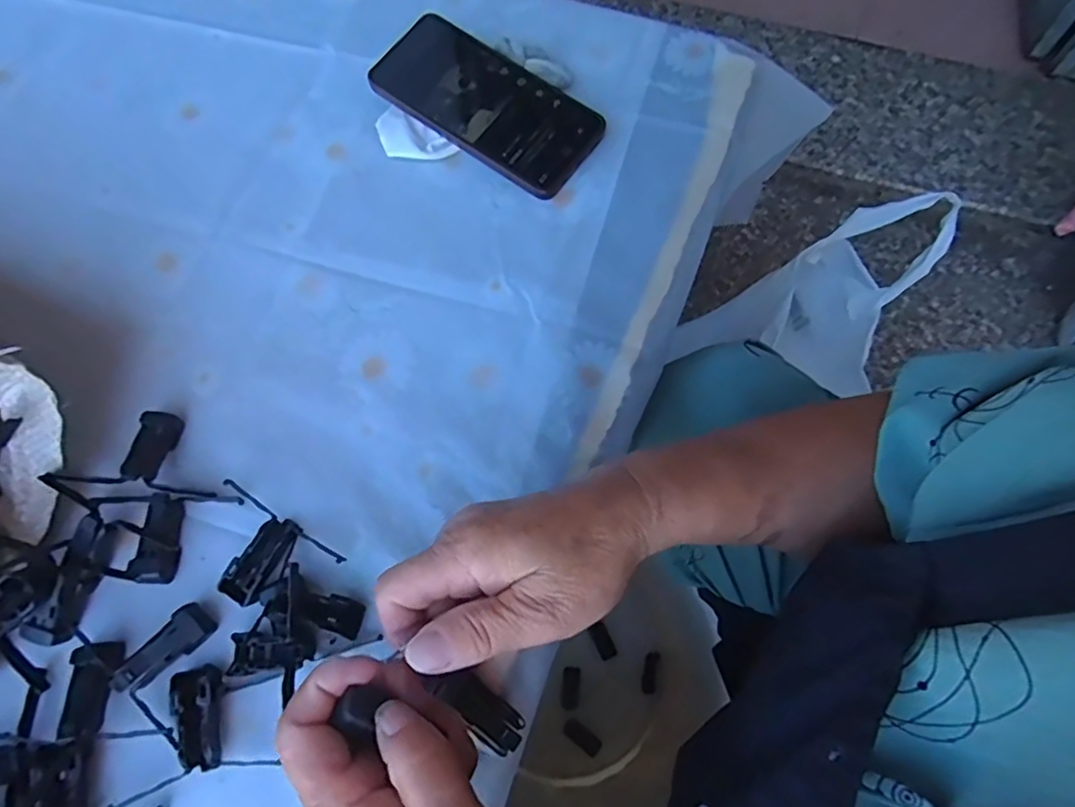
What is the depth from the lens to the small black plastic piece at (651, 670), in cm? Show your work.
Opposite edges: (652, 651), (647, 695)
Physical size across the view ≈ 5.4 cm
Size in pixels = √((652 - 647)² + (695 - 651)²) = 44 px
Focal length ≈ 600 px
Distance = focal length × physical size / size in pixels = 600 × 5.4 / 44 = 73.6 cm
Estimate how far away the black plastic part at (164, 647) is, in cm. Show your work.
Opposite edges: (117, 691), (203, 607)
Physical size across the view ≈ 6.2 cm
Size in pixels = √((203 - 117)² + (691 - 607)²) = 120 px
Distance = focal length × physical size / size in pixels = 600 × 6.2 / 120 = 31.0 cm
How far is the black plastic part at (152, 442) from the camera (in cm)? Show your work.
Opposite edges: (162, 411), (135, 480)
Physical size across the view ≈ 4.3 cm
Size in pixels = √((162 - 135)² + (480 - 411)²) = 74 px
Distance = focal length × physical size / size in pixels = 600 × 4.3 / 74 = 34.9 cm
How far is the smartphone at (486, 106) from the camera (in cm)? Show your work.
Opposite edges: (394, 44), (581, 163)
Physical size across the view ≈ 15.9 cm
Size in pixels = √((581 - 394)² + (163 - 44)²) = 222 px
Distance = focal length × physical size / size in pixels = 600 × 15.9 / 222 = 43.0 cm
